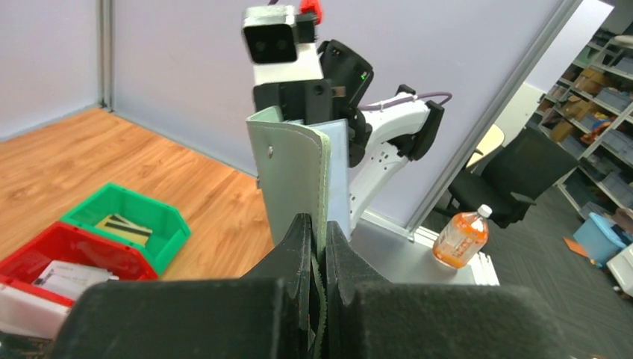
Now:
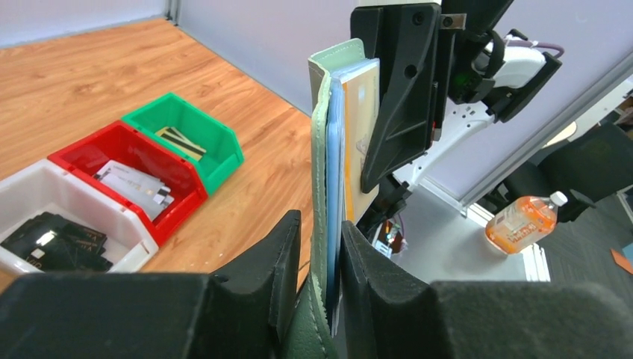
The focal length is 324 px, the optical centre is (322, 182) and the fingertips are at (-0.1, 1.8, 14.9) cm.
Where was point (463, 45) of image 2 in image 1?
[340, 114]
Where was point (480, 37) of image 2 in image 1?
[348, 110]
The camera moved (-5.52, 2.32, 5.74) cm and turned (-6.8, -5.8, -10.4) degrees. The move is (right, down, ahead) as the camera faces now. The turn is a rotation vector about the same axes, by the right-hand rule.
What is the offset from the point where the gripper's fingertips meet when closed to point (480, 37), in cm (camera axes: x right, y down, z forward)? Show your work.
In image 1: (348, 110)
Lens distortion: small
With the camera's turn undone = (348, 110) rotated by (6.8, 5.8, 10.4) degrees = (400, 76)
Parallax in x = 400 − 480 = -80 px
Pixels from centre = 400 − 322 = 78 px
Depth = (focal length × move right − pixels from centre × move ahead) / parallax = (324 × (-5.52) − 78 × 5.74) / (-80) = (-1788.48 − 447.72) / (-80) = -2236.2 / (-80) = 28.0 cm
Right of the camera ≈ 13.9 cm
Down from the camera ≈ -12.7 cm
Offset = (right, down, depth) − fingertips = (13.9, -12.7, 28.0) − (-0.1, 1.8, 14.9) = (14.0, -14.5, 13.1) cm
Would closing now pinch that exact spot? no
